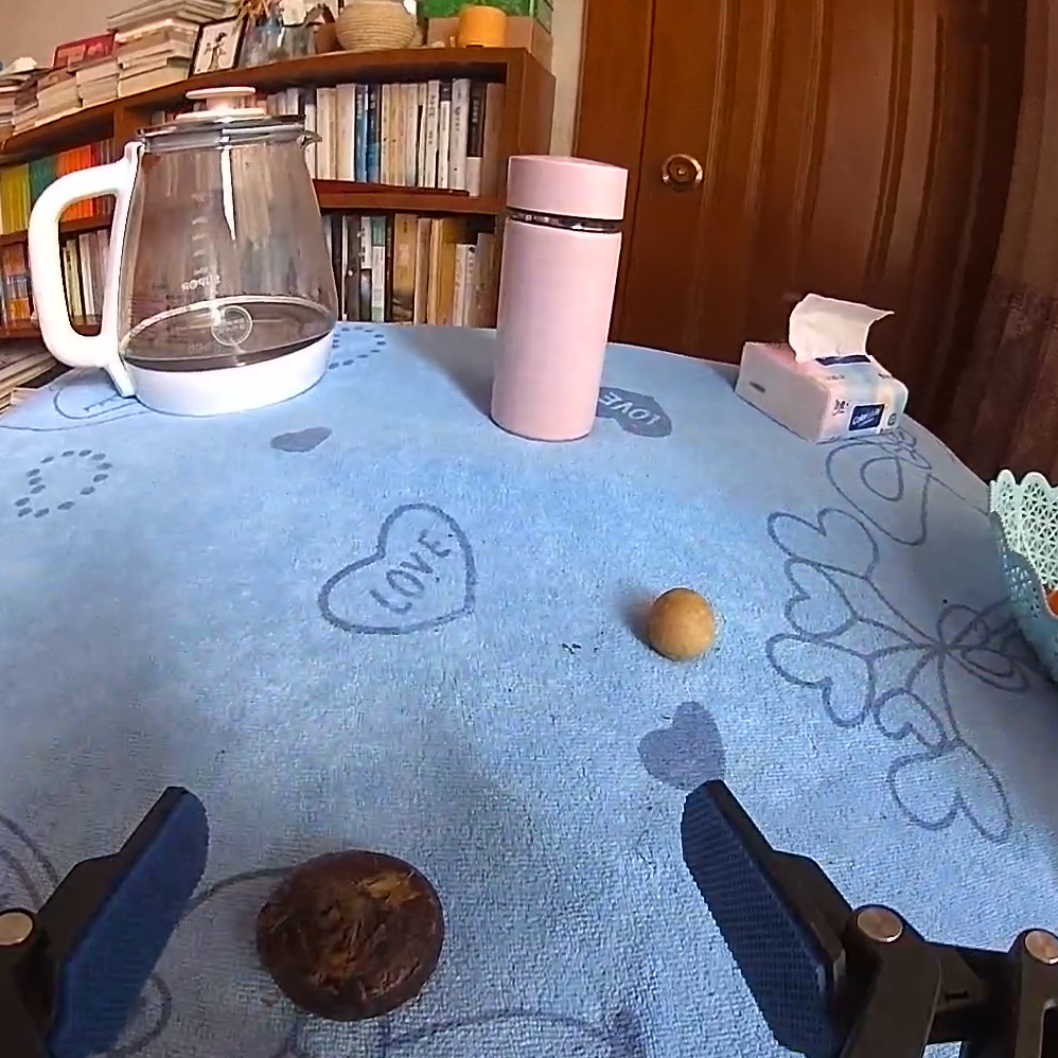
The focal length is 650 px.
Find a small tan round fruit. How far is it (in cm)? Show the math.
Position in the image: (683, 621)
Edges: (681, 588), (681, 660)
Apparent size = 660 - 588 = 72 px
True size: about 2.6 cm
Depth = focal length * true size / apparent size = 650 * 2.6 / 72 = 23.5 cm
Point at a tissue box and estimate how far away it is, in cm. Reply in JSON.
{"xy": [835, 397], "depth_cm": 38.7}
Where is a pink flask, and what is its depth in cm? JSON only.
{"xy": [565, 205], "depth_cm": 28.0}
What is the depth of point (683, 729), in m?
0.21
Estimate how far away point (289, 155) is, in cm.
32.4
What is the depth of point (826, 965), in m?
0.06
